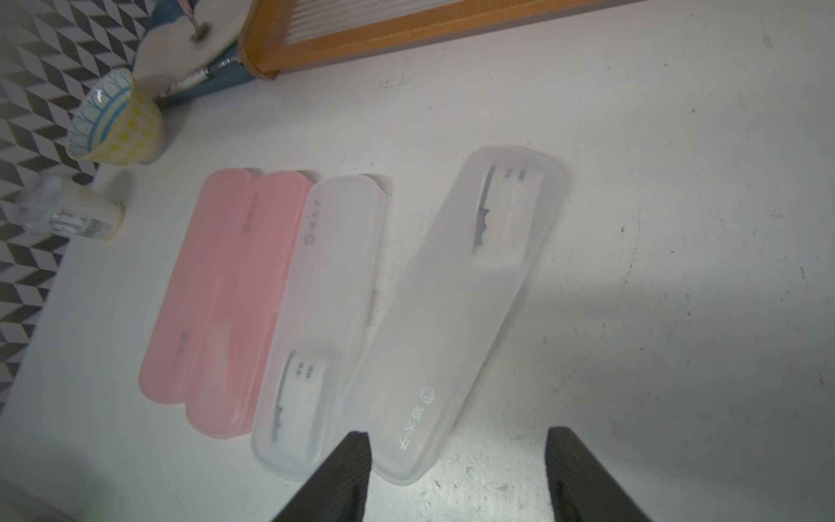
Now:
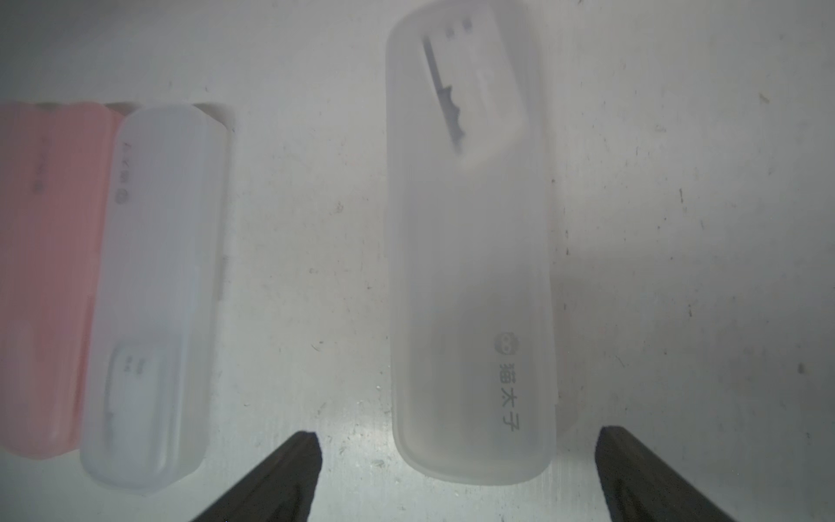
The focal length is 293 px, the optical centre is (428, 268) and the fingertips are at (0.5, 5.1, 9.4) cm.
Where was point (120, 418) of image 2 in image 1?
[287, 413]
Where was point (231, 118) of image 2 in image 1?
[389, 186]
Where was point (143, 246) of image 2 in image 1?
[320, 278]
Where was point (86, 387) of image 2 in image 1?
[262, 383]
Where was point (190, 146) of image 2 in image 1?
[362, 206]
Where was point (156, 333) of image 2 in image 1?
[323, 347]
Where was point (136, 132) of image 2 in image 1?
[325, 194]
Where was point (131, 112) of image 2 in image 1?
[319, 179]
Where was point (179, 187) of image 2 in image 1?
[352, 236]
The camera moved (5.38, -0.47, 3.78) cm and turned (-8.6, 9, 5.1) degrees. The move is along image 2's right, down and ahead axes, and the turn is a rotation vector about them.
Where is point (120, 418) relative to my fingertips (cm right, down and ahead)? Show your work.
Same point in image 1: (287, 413)
Lens distortion: small
With the camera's turn undone = (287, 413) rotated by (8.6, -9, -5.1) degrees = (250, 385)
Disparity in x = 250 - 120 = 130 px
Pixels from centre = 250 - 428 = -178 px
Depth = (focal length × move right - pixels from centre × move ahead) / disparity = (293 × 5.38 - (-178) × 3.78) / 130 = (1576.34 - (-672.84)) / 130 = 2249.18 / 130 = 17.3 cm
Right of the camera ≈ -18.4 cm
Down from the camera ≈ 8.3 cm
Offset = (right, down, depth) - fingertips = (-18.4, 8.3, 17.3) - (0.5, 5.1, 9.4) = (-18.9, 3.2, 7.9) cm
Between the fingers? no
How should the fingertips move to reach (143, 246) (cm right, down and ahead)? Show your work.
Same point in image 1: (320, 278)
Lens distortion: small
With the camera's turn undone = (320, 278) rotated by (8.6, -9, -5.1) degrees = (263, 245)
Disparity in x = 263 - 143 = 120 px
Pixels from centre = 263 - 428 = -165 px
Depth = (focal length × move right - pixels from centre × move ahead) / disparity = (293 × 5.38 - (-165) × 3.78) / 120 = (1576.34 - (-623.7)) / 120 = 2200.04 / 120 = 18.3 cm
Right of the camera ≈ -18.0 cm
Down from the camera ≈ -1.3 cm
Offset = (right, down, depth) - fingertips = (-18.0, -1.3, 18.3) - (0.5, 5.1, 9.4) = (-18.5, -6.4, 8.9) cm
Between the fingers? no
